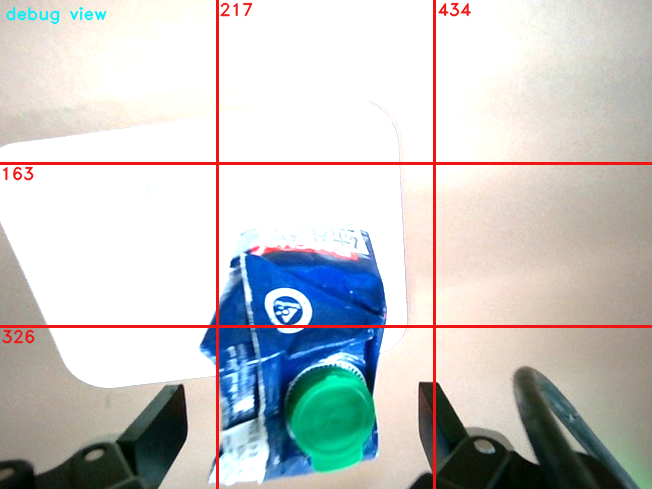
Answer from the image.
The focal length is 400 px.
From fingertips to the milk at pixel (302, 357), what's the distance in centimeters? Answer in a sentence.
That's about 3.6 cm.
